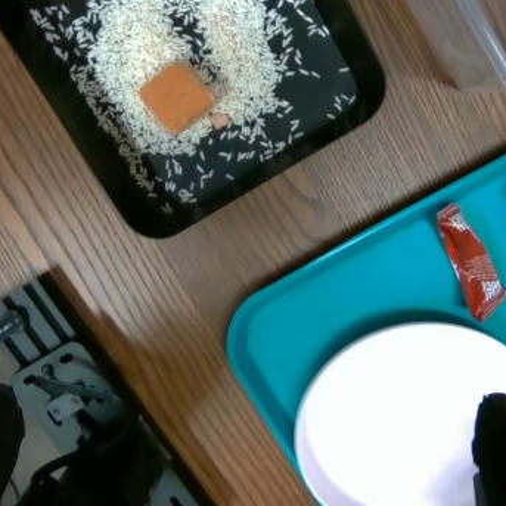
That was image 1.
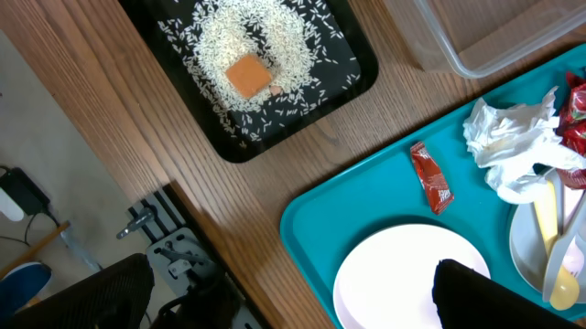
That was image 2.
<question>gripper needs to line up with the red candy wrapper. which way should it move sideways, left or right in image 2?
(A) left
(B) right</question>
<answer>B</answer>
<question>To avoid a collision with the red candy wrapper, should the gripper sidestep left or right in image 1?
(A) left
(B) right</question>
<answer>A</answer>
